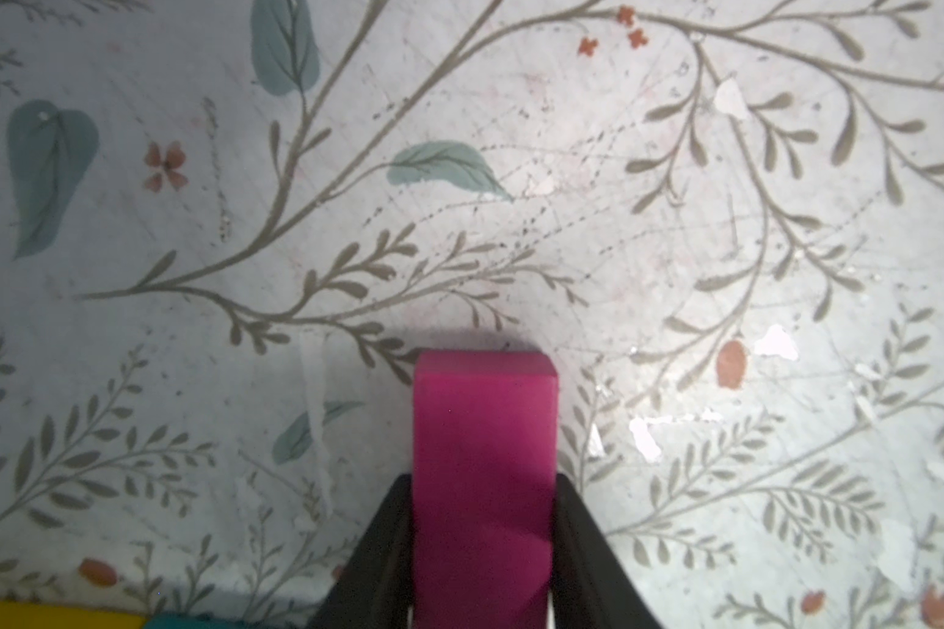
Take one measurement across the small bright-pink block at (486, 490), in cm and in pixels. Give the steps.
Real span ≈ 2.8 cm
Endpoints: (412, 489), (553, 491)
Span in pixels = √((553 − 412)² + (491 − 489)²) = 141 px
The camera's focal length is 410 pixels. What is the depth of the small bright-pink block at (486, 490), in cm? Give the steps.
Distance from the camera = focal length × real span / span in pixels = 410 × 2.8 / 141 = 8.1 cm
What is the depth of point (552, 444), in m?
0.081
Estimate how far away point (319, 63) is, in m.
0.089
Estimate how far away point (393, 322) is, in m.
0.094
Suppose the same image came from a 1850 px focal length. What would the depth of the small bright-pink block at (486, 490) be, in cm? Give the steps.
Distance from the camera = focal length × real span / span in pixels = 1850 × 2.8 / 141 = 36.7 cm
